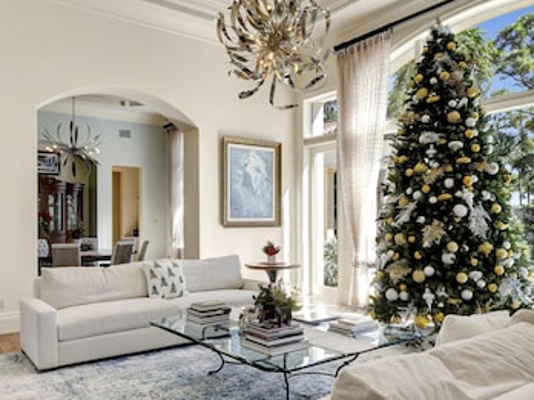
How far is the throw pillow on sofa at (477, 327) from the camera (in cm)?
224.8
